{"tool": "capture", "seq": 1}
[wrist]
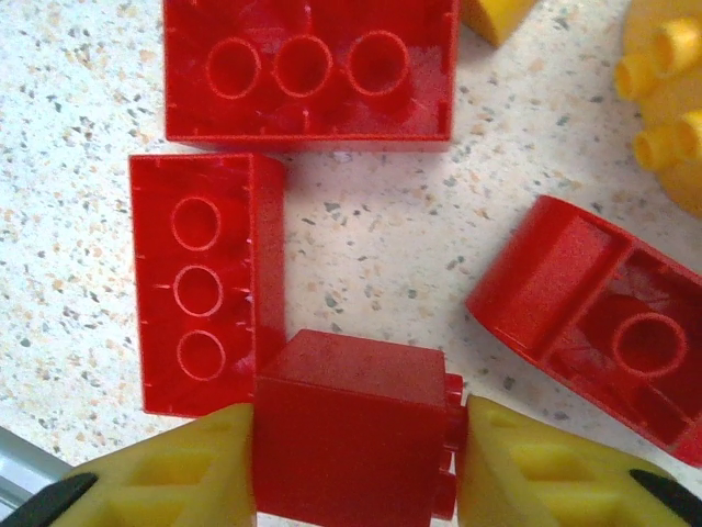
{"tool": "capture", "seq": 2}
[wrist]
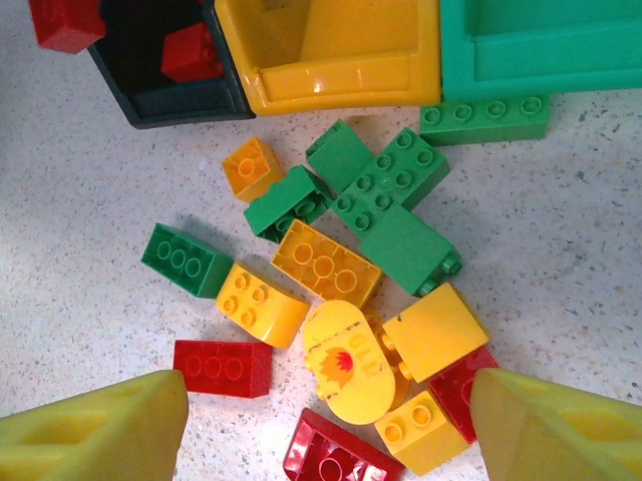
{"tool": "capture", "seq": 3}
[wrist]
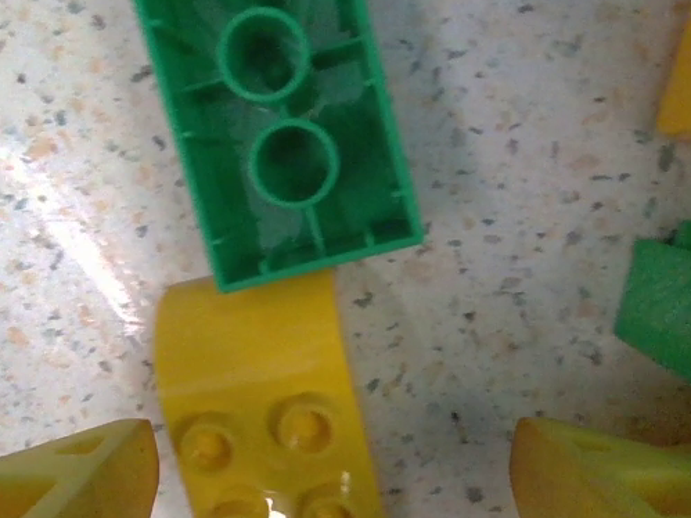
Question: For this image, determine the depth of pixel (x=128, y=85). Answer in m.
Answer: 0.098m.

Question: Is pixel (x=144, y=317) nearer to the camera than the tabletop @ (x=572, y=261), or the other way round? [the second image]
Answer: The tabletop @ (x=572, y=261).

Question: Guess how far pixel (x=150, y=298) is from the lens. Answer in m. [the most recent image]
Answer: 0.105m.

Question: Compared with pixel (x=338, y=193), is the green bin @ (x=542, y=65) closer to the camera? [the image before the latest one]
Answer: Yes.

